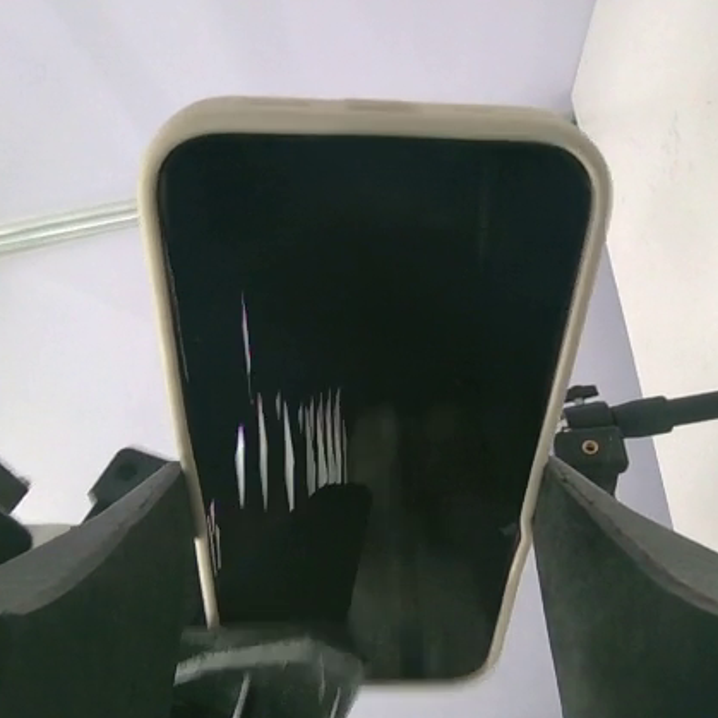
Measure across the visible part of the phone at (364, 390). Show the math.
Actual size ≈ 7.2 cm
Opposite edges: (168, 381), (560, 400)
Apparent size = √((560 − 168)² + (400 − 381)²) = 392 px
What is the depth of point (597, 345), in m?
0.901
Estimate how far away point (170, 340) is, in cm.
11.6
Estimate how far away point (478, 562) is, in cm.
14.7
